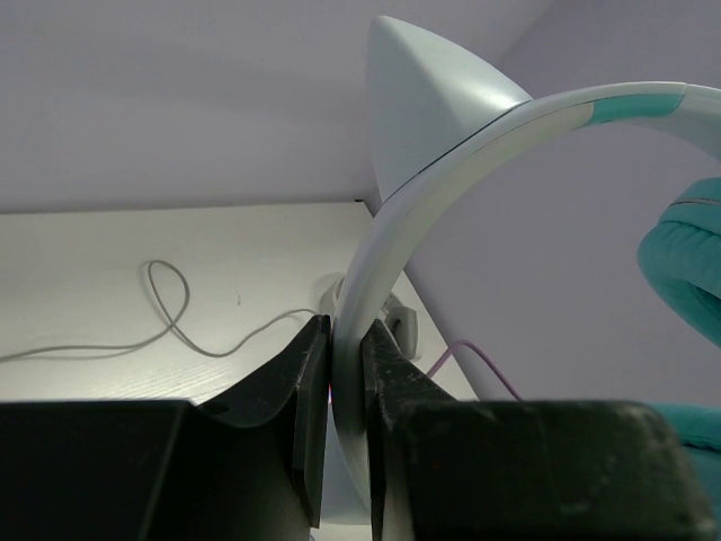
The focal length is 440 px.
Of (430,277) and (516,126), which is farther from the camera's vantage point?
(430,277)

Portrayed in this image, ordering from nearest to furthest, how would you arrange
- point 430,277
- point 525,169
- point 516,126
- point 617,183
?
1. point 516,126
2. point 617,183
3. point 525,169
4. point 430,277

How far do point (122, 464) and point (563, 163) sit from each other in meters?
0.881

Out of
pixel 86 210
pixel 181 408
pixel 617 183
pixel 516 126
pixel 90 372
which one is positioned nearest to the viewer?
pixel 181 408

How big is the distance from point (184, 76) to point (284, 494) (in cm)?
57.5

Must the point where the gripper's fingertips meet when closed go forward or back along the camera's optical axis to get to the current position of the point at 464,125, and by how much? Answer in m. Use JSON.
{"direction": "back", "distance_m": 0.041}

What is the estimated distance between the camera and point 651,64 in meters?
0.680

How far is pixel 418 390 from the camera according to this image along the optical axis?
3.33 inches

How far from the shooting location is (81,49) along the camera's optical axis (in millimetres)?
441

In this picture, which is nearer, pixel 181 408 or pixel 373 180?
pixel 181 408

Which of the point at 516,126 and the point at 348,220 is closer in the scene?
the point at 516,126

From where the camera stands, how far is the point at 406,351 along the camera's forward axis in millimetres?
802

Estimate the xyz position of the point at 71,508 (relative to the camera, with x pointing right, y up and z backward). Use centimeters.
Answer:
(-2.0, -1.6, -2.9)

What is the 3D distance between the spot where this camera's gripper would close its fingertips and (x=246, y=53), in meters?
0.513

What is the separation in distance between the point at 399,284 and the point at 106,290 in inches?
23.62

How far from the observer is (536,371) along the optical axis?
35.27 inches

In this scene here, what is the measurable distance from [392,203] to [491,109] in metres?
0.034

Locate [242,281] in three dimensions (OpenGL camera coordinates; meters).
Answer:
(-0.205, -0.007, -0.748)

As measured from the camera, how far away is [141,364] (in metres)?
0.576

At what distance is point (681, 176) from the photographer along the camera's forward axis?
0.677m

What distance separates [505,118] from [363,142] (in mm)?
796

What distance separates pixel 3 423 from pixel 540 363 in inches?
37.45

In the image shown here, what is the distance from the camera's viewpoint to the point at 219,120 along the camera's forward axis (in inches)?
24.53

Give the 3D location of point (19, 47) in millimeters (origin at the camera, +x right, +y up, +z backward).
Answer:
(-325, 216, -413)

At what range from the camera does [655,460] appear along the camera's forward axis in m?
0.031

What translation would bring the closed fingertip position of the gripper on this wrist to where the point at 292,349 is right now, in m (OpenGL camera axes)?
(-0.012, -0.002, 0.038)

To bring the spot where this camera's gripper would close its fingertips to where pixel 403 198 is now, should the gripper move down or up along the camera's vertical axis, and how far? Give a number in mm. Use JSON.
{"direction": "up", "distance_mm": 36}
